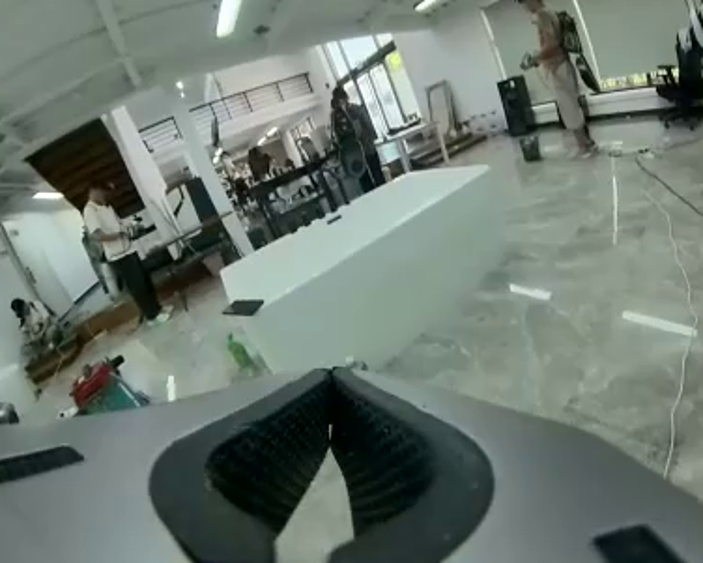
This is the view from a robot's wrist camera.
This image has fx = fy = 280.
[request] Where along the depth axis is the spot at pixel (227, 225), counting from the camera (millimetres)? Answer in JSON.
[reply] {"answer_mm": 3527}
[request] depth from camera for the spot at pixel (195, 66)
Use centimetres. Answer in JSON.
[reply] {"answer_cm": 266.6}
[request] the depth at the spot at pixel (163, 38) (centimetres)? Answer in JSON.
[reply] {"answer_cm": 194.2}
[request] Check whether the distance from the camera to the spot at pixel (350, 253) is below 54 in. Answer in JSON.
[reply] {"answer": true}
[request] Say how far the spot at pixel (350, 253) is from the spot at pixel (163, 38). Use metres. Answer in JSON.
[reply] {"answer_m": 3.268}
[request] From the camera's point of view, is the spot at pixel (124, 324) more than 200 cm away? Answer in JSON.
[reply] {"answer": true}
